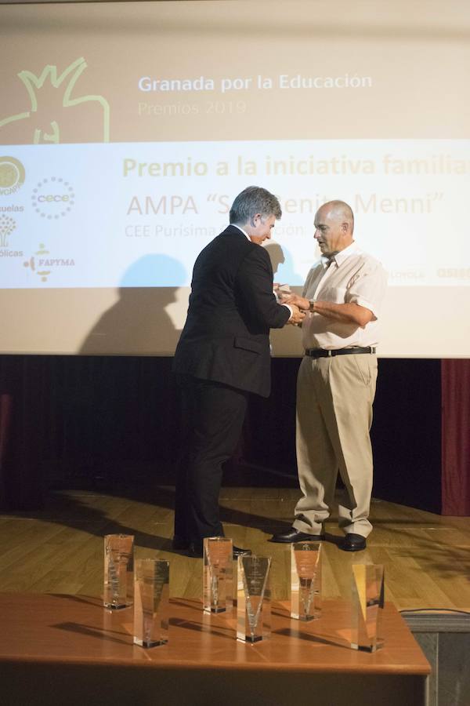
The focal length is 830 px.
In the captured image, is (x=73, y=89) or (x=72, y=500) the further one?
(x=72, y=500)

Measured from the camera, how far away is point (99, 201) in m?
3.78

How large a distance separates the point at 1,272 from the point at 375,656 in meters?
2.90

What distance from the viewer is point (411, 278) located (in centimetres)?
370

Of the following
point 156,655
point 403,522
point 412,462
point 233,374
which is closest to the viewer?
point 156,655

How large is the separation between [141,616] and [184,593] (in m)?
1.39

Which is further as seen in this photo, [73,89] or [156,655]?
[73,89]

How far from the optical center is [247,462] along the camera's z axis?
262 inches

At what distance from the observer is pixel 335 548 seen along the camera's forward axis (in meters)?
3.50

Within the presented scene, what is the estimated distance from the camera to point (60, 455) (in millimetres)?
6707

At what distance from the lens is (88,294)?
12.4 feet

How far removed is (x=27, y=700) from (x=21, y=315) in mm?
2529

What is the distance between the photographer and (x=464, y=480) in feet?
14.6

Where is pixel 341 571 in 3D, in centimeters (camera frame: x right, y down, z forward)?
(39, 81, 310)

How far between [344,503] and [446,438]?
1.13 metres

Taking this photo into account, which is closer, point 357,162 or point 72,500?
point 357,162

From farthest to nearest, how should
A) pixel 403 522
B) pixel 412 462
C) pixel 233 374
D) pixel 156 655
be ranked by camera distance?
pixel 412 462
pixel 403 522
pixel 233 374
pixel 156 655

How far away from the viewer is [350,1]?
369 centimetres

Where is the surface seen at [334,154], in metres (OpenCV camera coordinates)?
(0.44, -0.88, 3.72)

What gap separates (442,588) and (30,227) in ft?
7.66

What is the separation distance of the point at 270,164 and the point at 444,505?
2032mm

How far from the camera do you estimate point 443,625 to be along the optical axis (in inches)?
83.5

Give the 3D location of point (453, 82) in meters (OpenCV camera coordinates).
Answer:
(0.96, -1.19, 3.68)
